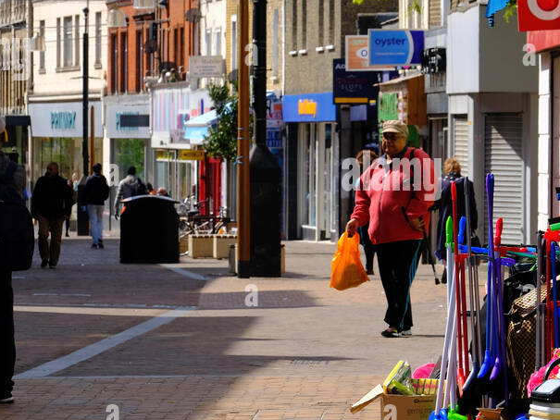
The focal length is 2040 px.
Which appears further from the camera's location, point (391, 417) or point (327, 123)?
point (327, 123)

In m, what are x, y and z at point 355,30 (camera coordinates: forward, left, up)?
(55.06, -2.05, 4.86)

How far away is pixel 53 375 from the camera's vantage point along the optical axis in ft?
50.5

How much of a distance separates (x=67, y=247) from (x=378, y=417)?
33.1 meters

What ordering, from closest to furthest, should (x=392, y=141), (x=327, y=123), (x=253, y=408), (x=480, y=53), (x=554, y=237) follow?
(x=554, y=237) → (x=253, y=408) → (x=392, y=141) → (x=480, y=53) → (x=327, y=123)

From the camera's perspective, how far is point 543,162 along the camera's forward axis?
96.5 feet

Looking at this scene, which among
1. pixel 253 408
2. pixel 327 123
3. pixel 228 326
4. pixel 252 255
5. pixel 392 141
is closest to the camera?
pixel 253 408

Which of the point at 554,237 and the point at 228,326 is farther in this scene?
the point at 228,326

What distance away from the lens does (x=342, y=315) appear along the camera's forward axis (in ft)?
72.4

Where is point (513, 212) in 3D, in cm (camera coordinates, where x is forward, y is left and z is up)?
(3608, -414, -4)

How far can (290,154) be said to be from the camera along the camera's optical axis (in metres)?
60.3

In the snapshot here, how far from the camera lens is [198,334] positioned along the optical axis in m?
19.7

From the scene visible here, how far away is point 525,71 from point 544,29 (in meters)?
14.8

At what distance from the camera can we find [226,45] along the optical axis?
6791 centimetres

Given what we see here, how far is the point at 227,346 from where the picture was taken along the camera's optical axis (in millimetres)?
18282

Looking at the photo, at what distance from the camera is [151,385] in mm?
14723

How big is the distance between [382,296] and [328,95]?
3013cm

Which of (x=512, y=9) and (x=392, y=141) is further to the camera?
(x=512, y=9)

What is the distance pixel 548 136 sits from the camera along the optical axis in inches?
1143

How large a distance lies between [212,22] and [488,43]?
33568mm

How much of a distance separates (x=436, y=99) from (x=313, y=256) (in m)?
5.54

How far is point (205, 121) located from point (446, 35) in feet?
42.5

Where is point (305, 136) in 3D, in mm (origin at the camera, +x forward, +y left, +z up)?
(59183, -751, 2132)
